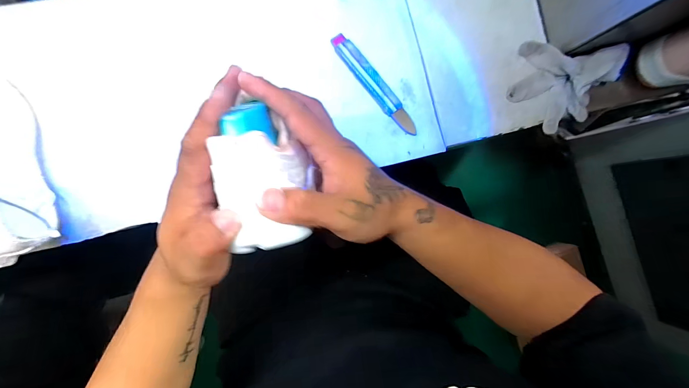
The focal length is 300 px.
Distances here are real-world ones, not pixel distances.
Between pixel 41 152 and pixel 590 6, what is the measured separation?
70.1 cm

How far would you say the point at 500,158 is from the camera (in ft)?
3.944

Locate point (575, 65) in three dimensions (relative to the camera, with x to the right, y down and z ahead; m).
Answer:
(0.329, -0.183, 0.421)

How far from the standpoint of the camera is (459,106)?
41.9 centimetres

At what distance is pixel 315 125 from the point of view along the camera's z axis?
0.733ft

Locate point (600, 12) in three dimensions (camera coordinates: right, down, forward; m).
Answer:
(0.315, -0.223, 0.363)

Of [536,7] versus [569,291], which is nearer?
[569,291]

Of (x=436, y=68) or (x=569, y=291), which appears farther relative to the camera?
(x=436, y=68)

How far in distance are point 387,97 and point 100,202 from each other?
1.302ft

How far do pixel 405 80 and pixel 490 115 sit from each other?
13.4 cm

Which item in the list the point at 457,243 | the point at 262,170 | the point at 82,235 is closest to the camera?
the point at 262,170

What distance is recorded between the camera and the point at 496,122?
0.430 metres

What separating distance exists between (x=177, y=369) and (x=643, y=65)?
71.9cm

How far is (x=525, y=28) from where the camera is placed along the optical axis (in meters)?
0.436

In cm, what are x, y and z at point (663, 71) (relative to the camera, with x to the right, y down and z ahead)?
(46.1, -17.8, 42.7)

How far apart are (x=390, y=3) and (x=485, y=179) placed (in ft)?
3.199

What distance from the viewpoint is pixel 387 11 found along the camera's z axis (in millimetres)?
407

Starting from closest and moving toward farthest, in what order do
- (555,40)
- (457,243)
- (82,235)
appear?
1. (457,243)
2. (82,235)
3. (555,40)

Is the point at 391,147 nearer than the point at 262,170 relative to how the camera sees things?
No

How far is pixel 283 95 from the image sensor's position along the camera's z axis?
0.732 ft

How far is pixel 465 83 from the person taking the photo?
419mm

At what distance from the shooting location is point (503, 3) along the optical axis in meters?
0.432

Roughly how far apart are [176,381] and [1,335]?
17.82 inches
